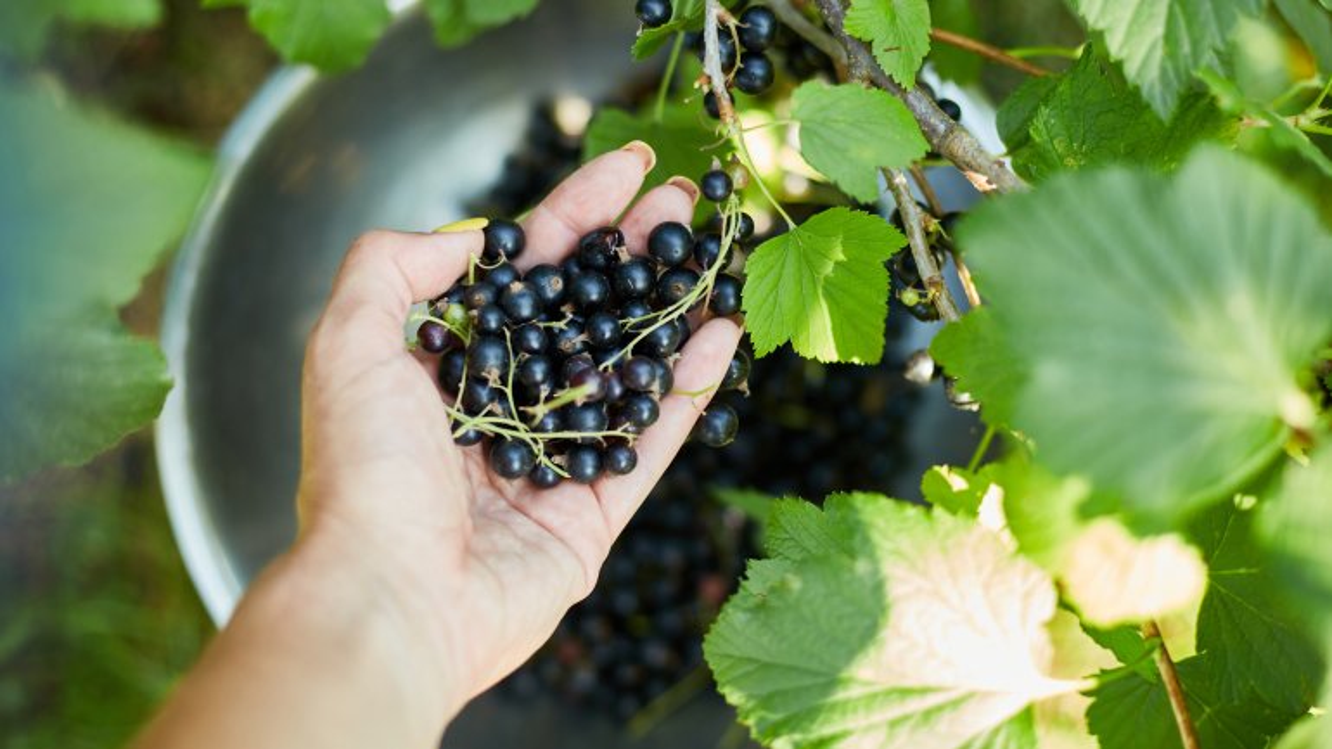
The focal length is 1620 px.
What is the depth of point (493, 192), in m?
0.608
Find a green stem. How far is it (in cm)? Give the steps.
Pixel: (668, 78)
Edges: (654, 121), (680, 33)
Apparent size = sqrt((680 - 654)^2 + (121 - 33)^2) = 92 px
Real size ≈ 2.6 cm
Distance from the camera = focal length * real size / apparent size = 1620 * 2.6 / 92 = 45.8 cm
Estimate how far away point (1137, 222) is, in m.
0.317
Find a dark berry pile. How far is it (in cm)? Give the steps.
Pixel: (580, 345)
Edges: (452, 417), (749, 230)
Apparent size = sqrt((749 - 452)^2 + (417 - 230)^2) = 351 px
Real size ≈ 8.9 cm
Distance from the camera = focal length * real size / apparent size = 1620 * 8.9 / 351 = 41.1 cm
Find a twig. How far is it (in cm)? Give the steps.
Pixel: (921, 246)
Edges: (891, 170), (950, 320)
Apparent size = sqrt((950 - 891)^2 + (320 - 170)^2) = 161 px
Real size ≈ 4.0 cm
Distance from the camera = focal length * real size / apparent size = 1620 * 4.0 / 161 = 40.2 cm
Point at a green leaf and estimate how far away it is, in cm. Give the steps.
Pixel: (1109, 125)
Edges: (1005, 140), (1234, 120)
Apparent size = sqrt((1234 - 1005)^2 + (140 - 120)^2) = 230 px
Real size ≈ 5.5 cm
Distance from the camera = focal length * real size / apparent size = 1620 * 5.5 / 230 = 38.7 cm
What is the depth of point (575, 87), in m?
0.609
